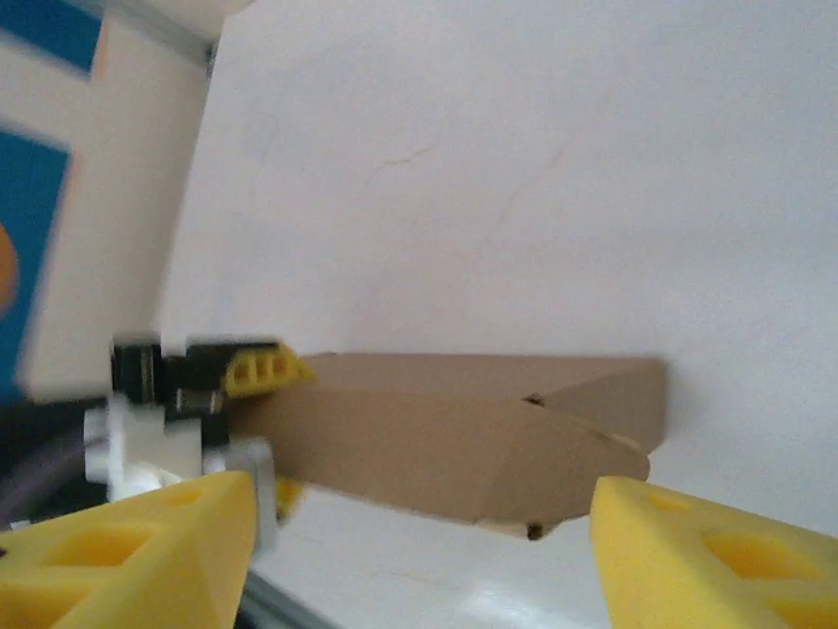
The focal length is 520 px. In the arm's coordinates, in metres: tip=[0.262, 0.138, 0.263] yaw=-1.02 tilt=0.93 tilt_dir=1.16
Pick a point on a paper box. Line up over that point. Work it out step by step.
Paper box: at (447, 439)
Where the gripper would land: (587, 478)
Error right in the image: about -0.043 m
Error up in the image: about 0.012 m
Image right, in the arm's axes = (cos(yaw), sin(yaw)) = (cos(-1.02), sin(-1.02)) = (0.523, -0.852)
Image up, in the arm's axes = (-sin(yaw), cos(yaw)) = (0.852, 0.523)
Move = error right * image right + error up * image up = -0.043 * (0.523, -0.852) + 0.012 * (0.852, 0.523) = (-0.012, 0.043) m
Goal = tip + move = (0.262, 0.138) + (-0.012, 0.043) = (0.250, 0.181) m
Distance to move = sqrt((-0.012)^2 + 0.043^2) = 0.045 m
Lined up before the move (within 0.02 m)? 0.045 >= 0.02, so no
